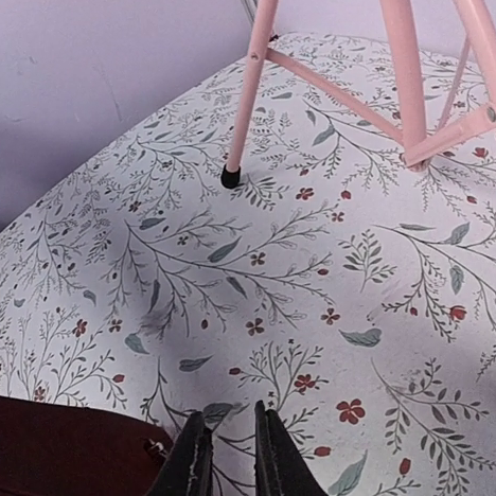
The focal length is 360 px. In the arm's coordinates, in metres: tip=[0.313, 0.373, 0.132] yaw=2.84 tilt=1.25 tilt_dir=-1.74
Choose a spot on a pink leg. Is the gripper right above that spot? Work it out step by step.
Pink leg: at (252, 67)
Going straight down, the gripper lands at: (311, 470)
Error right in the image ≈ 0.026 m (as if seen from straight overhead; perspective puts the point's pixel left of the landing spot)
Error up in the image ≈ 0.233 m
Image right, in the arm's axes = (cos(yaw), sin(yaw)) = (cos(2.84), sin(2.84)) = (-0.955, 0.297)
Image up, in the arm's axes = (-sin(yaw), cos(yaw)) = (-0.297, -0.955)
Move = error right * image right + error up * image up = 0.026 * (-0.955, 0.297) + 0.233 * (-0.297, -0.955) = (-0.094, -0.215) m
Target = tip + move = (0.313, 0.373) + (-0.094, -0.215) = (0.219, 0.158) m
Length of the move = sqrt((-0.094)^2 + (-0.215)^2) = 0.235 m
Lined up (within 0.02 m)? 0.235 >= 0.02, so no
